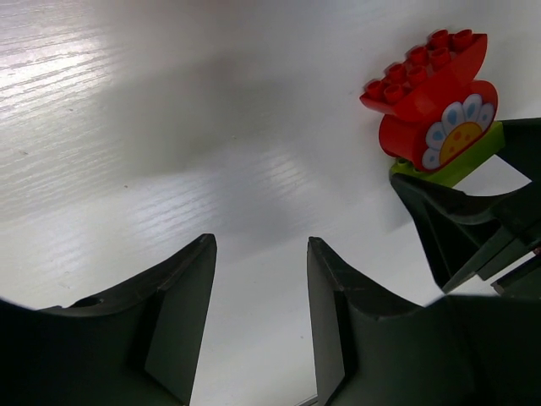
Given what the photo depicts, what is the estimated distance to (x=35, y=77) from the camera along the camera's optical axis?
0.139m

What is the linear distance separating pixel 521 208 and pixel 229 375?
23.0cm

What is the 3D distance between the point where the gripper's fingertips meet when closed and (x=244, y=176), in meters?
0.055

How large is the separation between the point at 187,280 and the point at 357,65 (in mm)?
154

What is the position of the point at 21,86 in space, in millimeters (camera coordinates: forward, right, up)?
(139, -105, 51)

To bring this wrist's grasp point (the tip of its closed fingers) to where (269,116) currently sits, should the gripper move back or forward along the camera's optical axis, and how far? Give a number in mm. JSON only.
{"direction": "forward", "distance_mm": 33}

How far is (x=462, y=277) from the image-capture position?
16.5 centimetres

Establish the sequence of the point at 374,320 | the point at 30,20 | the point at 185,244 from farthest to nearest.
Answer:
the point at 185,244
the point at 30,20
the point at 374,320

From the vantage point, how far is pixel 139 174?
0.171 m

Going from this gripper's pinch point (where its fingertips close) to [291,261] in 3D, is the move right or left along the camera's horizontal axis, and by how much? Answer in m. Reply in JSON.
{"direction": "right", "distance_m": 0.020}

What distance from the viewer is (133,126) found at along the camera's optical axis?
16.1 cm

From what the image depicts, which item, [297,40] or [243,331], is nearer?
[297,40]

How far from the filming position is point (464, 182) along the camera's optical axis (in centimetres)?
26.1

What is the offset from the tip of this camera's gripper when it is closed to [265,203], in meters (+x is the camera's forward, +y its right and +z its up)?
(0.055, 0.003, 0.018)

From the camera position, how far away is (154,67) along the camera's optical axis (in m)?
0.153

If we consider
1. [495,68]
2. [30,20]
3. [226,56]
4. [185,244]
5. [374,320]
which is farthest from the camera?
[495,68]

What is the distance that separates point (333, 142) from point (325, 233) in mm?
65

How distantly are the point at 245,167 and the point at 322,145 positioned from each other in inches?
1.95

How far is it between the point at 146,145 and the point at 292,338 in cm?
18.8

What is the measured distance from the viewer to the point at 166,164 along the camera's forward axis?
0.174 metres

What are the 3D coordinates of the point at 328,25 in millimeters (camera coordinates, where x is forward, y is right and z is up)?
(173, 30, 94)

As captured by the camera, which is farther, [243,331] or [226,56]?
[243,331]

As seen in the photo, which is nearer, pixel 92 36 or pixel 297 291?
pixel 92 36

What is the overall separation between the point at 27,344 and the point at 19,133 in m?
0.140

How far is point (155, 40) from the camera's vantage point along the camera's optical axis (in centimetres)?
14.9

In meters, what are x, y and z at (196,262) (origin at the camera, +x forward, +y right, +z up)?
(0.114, -0.025, -0.019)

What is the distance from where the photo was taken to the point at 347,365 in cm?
6.5
